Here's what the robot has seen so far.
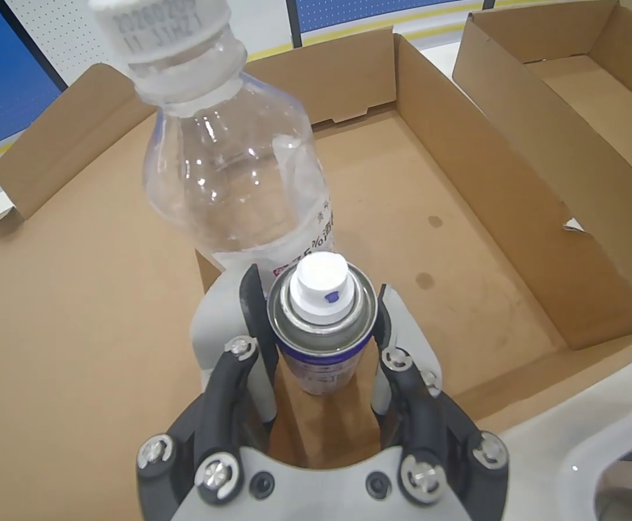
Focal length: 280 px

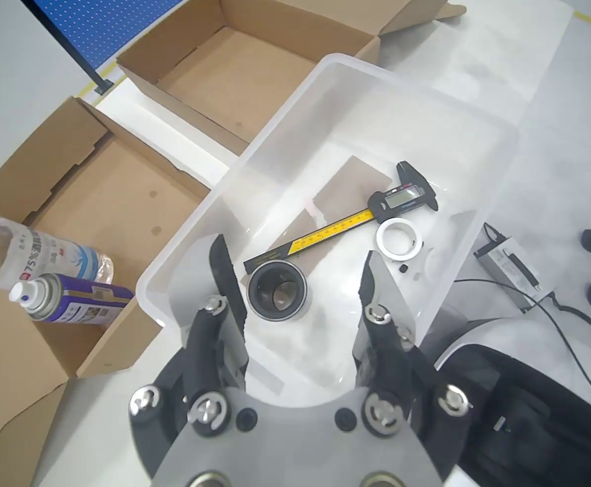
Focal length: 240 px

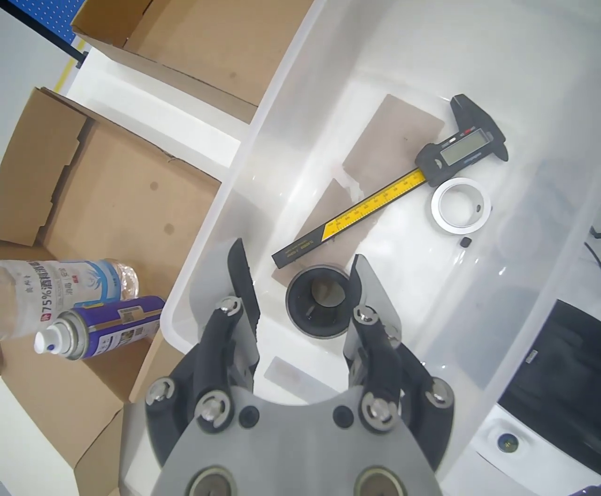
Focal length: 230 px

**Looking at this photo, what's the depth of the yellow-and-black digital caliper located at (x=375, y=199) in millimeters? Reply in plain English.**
In camera coordinates, the yellow-and-black digital caliper located at (x=375, y=199) has a depth of 206 mm.

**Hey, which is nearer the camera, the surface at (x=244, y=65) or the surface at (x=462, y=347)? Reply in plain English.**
Between the surface at (x=244, y=65) and the surface at (x=462, y=347), the one closer to the camera is the surface at (x=462, y=347).

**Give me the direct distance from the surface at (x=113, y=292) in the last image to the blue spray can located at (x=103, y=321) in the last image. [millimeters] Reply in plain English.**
The segment joining the surface at (x=113, y=292) in the last image and the blue spray can located at (x=103, y=321) in the last image has a length of 56 mm.

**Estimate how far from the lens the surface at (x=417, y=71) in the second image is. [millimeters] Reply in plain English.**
Along the camera's viewing axis, the surface at (x=417, y=71) in the second image is 345 mm out.

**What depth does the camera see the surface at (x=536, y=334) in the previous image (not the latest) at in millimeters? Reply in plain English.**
The image puts the surface at (x=536, y=334) in the previous image (not the latest) at a depth of 532 mm.

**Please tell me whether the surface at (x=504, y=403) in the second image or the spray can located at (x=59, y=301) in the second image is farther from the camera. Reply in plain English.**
Ranking the surface at (x=504, y=403) in the second image and the spray can located at (x=59, y=301) in the second image by depth, the farther comes out as the surface at (x=504, y=403) in the second image.

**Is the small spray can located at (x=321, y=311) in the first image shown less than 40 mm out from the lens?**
nope

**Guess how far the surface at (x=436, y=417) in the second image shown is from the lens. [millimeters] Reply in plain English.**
From the lens, the surface at (x=436, y=417) in the second image shown is about 61 mm away.

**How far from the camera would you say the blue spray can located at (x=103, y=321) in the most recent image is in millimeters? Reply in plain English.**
In camera coordinates, the blue spray can located at (x=103, y=321) in the most recent image has a depth of 183 mm.

